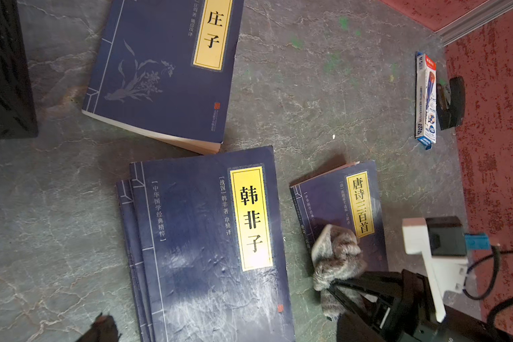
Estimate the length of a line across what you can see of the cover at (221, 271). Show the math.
Physical size ≈ 12.5 cm
Opposite edges: (147, 281), (285, 264)
Apparent size = √((285 − 147)² + (281 − 264)²) = 139 px
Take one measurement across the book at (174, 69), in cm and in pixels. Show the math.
Physical size ≈ 13.0 cm
Opposite edges: (96, 57), (231, 78)
Apparent size = √((231 − 96)² + (78 − 57)²) = 137 px
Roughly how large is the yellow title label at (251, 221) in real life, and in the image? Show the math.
Physical size ≈ 9.0 cm
Opposite edges: (245, 168), (258, 268)
Apparent size = √((258 − 245)² + (268 − 168)²) = 101 px
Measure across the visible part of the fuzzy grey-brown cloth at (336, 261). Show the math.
Physical size ≈ 9.2 cm
Opposite edges: (320, 296), (351, 230)
Apparent size = √((351 − 320)² + (296 − 230)²) = 73 px
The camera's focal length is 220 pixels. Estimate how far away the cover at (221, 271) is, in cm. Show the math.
Depth = focal length × physical size ÷ apparent size = 220 × 12.5 ÷ 139 = 19.8 cm
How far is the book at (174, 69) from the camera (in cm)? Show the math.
Depth = focal length × physical size ÷ apparent size = 220 × 13.0 ÷ 137 = 20.9 cm
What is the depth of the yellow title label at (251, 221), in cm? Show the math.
Depth = focal length × physical size ÷ apparent size = 220 × 9.0 ÷ 101 = 19.6 cm
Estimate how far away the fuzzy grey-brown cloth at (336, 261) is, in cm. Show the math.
Depth = focal length × physical size ÷ apparent size = 220 × 9.2 ÷ 73 = 27.7 cm
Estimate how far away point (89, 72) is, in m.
0.214
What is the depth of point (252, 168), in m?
0.207
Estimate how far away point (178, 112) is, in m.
0.225
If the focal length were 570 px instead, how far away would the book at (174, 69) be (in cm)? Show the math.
Depth = focal length × physical size ÷ apparent size = 570 × 13.0 ÷ 137 = 54.1 cm
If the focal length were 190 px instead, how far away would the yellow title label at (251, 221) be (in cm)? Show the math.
Depth = focal length × physical size ÷ apparent size = 190 × 9.0 ÷ 101 = 16.9 cm
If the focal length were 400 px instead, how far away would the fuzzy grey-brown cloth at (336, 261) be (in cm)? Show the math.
Depth = focal length × physical size ÷ apparent size = 400 × 9.2 ÷ 73 = 50.4 cm
